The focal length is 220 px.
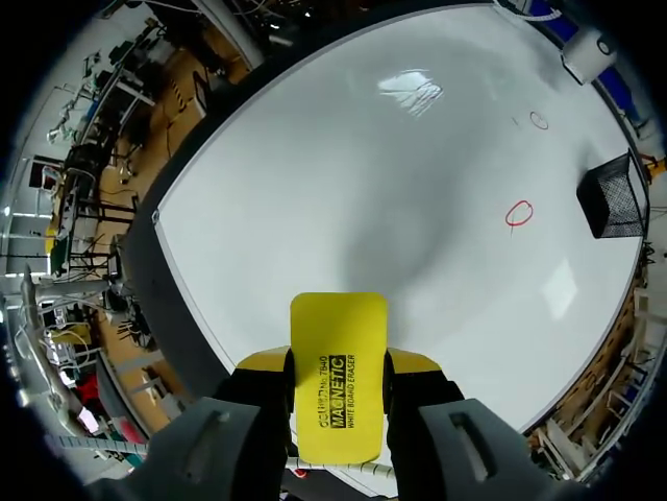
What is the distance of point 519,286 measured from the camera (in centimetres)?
15.9

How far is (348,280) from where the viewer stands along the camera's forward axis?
0.630 feet

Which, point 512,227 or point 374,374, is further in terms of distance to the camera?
point 512,227

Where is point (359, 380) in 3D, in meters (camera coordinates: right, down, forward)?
(0.009, 0.057, 0.089)

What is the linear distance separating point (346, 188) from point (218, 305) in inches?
7.44

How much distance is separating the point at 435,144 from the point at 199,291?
0.305 m

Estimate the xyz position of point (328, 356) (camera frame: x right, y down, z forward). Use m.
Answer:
(-0.005, 0.046, 0.092)

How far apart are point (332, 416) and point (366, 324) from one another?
4.9 centimetres

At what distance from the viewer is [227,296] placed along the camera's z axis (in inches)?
8.57

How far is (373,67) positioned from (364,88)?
0.133 feet

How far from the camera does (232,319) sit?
217 mm

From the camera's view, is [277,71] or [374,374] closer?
[374,374]

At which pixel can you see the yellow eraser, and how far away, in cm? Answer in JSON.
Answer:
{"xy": [337, 388], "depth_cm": 8.8}

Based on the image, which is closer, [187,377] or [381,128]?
[381,128]

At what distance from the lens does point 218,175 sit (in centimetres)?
22.3

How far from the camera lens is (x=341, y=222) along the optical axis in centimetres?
19.3

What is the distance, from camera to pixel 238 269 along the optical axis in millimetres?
215

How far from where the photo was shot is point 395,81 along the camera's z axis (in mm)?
181
